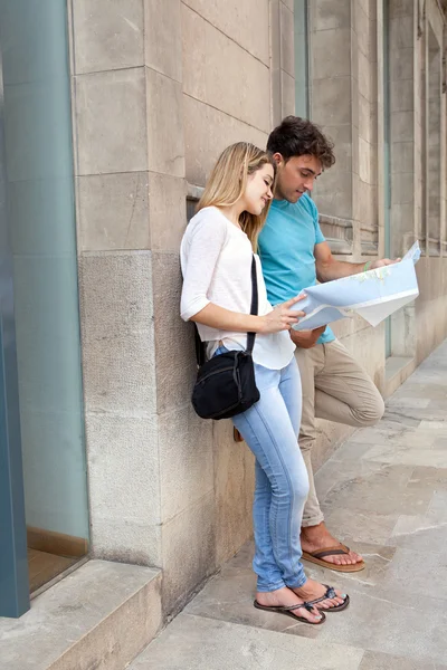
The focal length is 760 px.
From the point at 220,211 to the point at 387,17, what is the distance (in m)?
8.70

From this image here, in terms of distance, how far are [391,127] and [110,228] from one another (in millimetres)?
8323

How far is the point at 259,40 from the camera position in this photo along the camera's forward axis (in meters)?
4.49

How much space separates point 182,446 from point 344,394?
1023mm

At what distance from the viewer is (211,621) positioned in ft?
10.7

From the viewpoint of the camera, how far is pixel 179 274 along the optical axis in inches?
130

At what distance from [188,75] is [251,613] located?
2508mm

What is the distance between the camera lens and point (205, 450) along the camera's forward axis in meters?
3.60

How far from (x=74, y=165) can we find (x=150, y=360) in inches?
34.6

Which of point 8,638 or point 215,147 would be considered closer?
point 8,638

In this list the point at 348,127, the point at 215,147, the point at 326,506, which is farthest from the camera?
the point at 348,127

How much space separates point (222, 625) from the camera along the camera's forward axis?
3.21 meters

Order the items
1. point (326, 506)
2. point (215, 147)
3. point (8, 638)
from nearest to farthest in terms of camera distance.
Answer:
point (8, 638) → point (215, 147) → point (326, 506)

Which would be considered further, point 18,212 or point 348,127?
point 348,127

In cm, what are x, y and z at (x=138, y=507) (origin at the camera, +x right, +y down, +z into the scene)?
(-36, 73, 322)

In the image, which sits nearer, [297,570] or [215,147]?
[297,570]

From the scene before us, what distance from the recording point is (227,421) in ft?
12.8

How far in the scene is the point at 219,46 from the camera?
398 centimetres

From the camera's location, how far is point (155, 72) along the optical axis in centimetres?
311

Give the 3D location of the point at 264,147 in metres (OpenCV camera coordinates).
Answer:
(0.25, -1.13, 4.59)

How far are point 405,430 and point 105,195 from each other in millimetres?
4501

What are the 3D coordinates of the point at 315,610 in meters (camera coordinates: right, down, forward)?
(0.40, 1.19, 3.28)

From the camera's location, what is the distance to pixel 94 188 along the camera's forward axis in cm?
317
